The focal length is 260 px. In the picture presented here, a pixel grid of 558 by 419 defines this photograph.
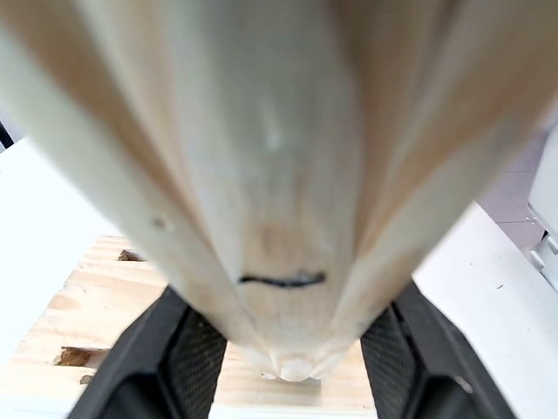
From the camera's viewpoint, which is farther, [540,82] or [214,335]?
[214,335]

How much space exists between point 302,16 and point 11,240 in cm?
35.7

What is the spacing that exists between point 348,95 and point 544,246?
328mm

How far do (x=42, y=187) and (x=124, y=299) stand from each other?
0.901 ft

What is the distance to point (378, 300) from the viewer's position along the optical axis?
0.063 m

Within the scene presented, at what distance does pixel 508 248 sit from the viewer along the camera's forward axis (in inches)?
10.70

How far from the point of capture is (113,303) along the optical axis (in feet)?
0.510

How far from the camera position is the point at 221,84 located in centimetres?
3.2

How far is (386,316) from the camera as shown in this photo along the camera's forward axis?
0.063 m

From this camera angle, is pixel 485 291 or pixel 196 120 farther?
pixel 485 291

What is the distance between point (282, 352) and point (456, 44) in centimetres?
7.4

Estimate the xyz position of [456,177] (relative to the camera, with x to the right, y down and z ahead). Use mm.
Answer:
(28, -9, 45)

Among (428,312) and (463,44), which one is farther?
(428,312)

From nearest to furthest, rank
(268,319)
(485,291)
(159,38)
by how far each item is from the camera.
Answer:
(159,38)
(268,319)
(485,291)

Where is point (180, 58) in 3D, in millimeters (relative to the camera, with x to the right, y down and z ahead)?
(-13, -20, 31)

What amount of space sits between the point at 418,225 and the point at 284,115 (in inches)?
1.27

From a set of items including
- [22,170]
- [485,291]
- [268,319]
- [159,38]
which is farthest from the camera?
[22,170]

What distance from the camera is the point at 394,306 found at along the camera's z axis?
6.3 cm

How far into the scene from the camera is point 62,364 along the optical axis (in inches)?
5.66

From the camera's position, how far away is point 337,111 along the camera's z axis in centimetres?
3.5

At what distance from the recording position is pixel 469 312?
8.54 inches

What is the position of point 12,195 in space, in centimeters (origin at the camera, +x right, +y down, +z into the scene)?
(-32.1, -4.1, 30.5)

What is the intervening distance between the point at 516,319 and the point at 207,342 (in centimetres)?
25.6
